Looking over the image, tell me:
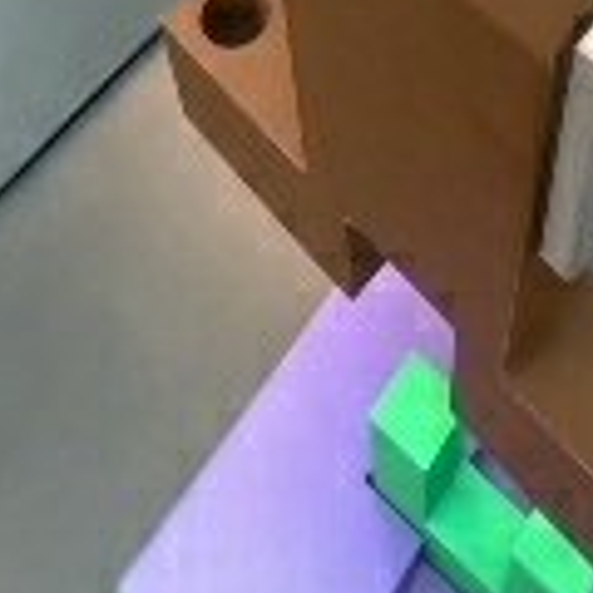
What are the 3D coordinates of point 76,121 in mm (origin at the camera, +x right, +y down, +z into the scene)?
(-147, -90, 542)

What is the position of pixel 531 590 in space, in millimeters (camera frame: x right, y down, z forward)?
(90, 84, 289)

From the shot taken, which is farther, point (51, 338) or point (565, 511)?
point (51, 338)

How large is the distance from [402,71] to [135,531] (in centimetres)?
33.4

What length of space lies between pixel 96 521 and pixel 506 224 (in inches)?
13.61

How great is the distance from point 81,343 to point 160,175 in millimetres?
98

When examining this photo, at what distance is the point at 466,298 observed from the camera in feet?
0.496

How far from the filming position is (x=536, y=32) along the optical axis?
10.0 centimetres

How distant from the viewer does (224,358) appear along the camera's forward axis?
45.7cm

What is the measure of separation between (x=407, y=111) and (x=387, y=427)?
7.54 inches

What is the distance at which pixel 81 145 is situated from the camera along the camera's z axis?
53.3 centimetres

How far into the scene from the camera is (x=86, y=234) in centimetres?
50.3

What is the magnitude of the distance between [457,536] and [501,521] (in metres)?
0.020

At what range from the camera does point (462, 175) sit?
0.130 metres

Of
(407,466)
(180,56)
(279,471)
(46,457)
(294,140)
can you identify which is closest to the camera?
(294,140)

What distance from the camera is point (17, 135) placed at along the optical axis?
20.54 inches

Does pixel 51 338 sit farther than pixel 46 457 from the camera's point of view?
Yes

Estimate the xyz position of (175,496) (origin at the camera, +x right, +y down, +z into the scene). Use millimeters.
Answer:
(-63, 80, 427)

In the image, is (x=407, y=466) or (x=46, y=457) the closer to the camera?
(x=407, y=466)

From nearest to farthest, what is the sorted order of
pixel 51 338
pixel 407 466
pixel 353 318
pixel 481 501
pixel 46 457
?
pixel 407 466 < pixel 481 501 < pixel 353 318 < pixel 46 457 < pixel 51 338

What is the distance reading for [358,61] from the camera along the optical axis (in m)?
0.138

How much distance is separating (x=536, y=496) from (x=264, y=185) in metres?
0.093

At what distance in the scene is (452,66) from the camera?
0.116 meters
